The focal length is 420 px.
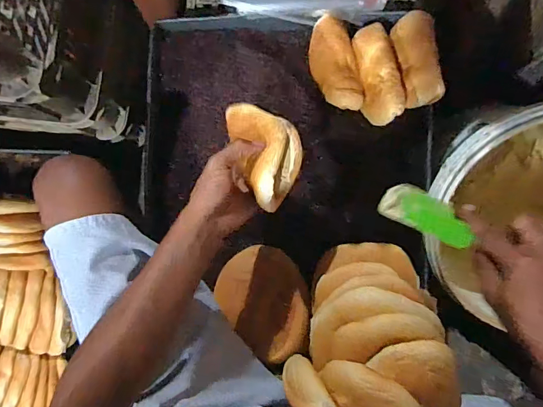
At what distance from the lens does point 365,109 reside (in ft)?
2.12

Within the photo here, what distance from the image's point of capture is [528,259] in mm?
375

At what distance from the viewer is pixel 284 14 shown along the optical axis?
70.2 centimetres

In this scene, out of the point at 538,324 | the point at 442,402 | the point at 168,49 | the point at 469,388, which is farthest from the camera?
the point at 469,388

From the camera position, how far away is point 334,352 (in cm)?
46.2

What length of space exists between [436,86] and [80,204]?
1.650ft

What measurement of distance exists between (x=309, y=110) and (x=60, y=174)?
1.248 feet

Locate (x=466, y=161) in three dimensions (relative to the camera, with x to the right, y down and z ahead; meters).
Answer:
(0.247, -0.051, 0.551)

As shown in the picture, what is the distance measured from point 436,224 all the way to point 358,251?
162 millimetres

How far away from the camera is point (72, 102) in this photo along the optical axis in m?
0.71

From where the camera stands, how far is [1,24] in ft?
1.67

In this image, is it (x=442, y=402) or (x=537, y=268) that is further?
(x=442, y=402)

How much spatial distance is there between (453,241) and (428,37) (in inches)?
13.54

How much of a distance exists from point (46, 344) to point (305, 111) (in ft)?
1.98

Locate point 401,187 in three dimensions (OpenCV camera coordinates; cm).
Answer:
(14.1, -1.7, 46.8)

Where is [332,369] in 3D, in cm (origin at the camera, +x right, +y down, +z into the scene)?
(6.5, 18.0, 44.6)

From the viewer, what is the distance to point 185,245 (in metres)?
0.46

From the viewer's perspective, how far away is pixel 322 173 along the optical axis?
686mm

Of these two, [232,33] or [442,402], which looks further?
[232,33]

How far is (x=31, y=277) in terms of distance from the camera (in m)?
0.74

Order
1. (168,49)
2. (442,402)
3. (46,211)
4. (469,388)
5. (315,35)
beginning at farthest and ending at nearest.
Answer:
(469,388), (168,49), (315,35), (46,211), (442,402)

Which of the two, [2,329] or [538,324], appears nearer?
[538,324]

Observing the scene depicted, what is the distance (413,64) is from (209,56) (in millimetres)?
324
